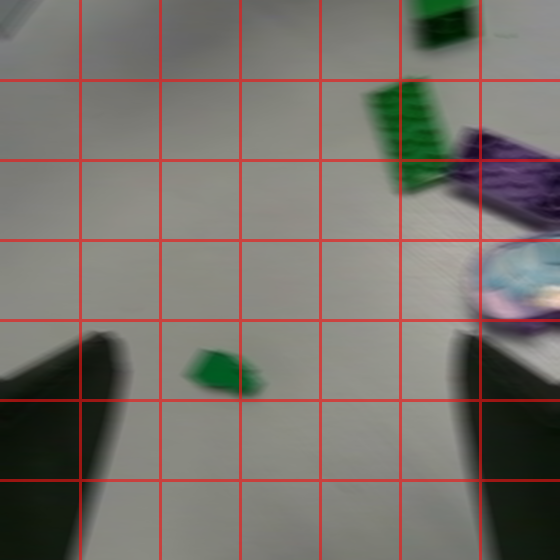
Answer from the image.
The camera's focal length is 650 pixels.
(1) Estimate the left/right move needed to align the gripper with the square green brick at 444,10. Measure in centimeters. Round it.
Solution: From here, 8 cm to the right.
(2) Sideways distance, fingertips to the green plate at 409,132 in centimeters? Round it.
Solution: I'd say 6 cm to the right.
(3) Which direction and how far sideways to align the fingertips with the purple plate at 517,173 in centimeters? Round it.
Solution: About 11 cm to the right, I think.
